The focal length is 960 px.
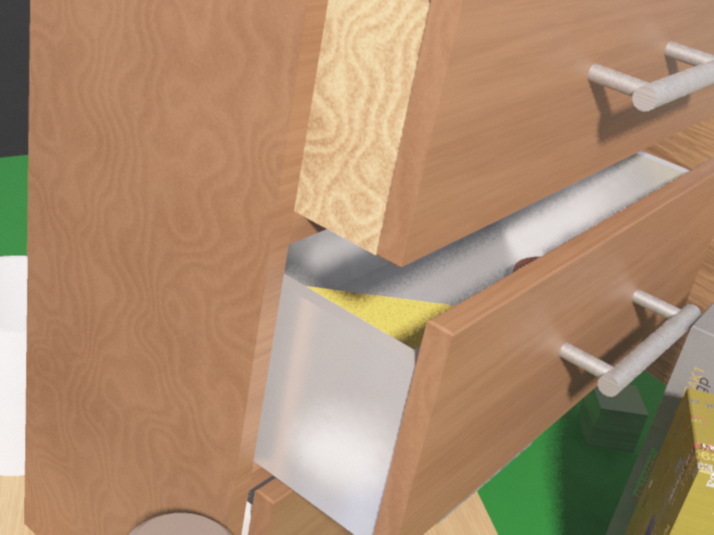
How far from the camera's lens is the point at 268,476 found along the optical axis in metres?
0.468

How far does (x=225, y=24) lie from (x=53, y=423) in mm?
273

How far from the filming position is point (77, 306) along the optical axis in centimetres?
48.4

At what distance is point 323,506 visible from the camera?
439mm

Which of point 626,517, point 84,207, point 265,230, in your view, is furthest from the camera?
point 626,517

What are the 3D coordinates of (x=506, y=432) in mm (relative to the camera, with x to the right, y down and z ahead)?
(72, 80, 467)

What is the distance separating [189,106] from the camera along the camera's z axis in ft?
1.279

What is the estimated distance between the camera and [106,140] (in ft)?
1.412

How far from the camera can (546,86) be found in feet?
1.306

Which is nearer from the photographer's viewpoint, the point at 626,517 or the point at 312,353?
the point at 312,353

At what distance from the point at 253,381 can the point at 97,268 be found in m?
0.104

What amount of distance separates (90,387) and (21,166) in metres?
0.579

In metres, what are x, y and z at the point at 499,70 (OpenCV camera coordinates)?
(0.053, -0.073, 0.359)

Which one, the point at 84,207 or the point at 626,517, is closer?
the point at 84,207

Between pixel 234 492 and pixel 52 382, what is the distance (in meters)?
0.137

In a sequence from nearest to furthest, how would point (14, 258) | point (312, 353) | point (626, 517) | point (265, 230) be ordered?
point (265, 230)
point (312, 353)
point (626, 517)
point (14, 258)

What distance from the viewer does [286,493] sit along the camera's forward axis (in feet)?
1.526

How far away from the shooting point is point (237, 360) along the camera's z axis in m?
0.417

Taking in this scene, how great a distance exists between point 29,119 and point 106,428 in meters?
0.162

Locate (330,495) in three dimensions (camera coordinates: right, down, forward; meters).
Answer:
(-0.012, 0.102, 0.433)

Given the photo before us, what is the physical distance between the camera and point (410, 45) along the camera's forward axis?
338mm

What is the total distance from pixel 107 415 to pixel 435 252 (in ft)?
0.889

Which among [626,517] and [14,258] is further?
[14,258]
